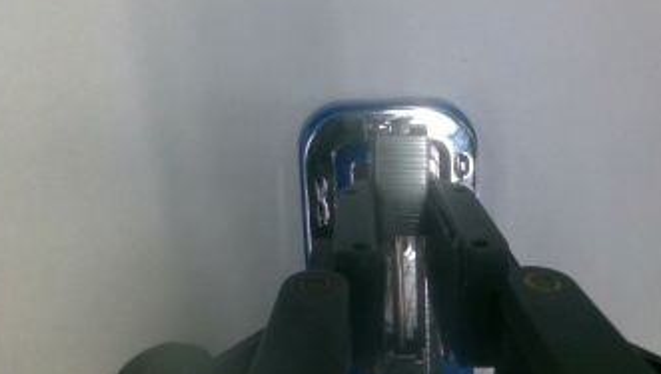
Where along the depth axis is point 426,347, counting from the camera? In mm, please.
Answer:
103 millimeters
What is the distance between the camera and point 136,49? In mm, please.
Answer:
148 millimeters
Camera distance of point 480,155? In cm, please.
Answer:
14.5 centimeters
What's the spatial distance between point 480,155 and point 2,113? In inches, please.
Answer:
6.3 inches
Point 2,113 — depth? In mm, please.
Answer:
152 millimeters
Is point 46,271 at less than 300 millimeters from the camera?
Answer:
Yep
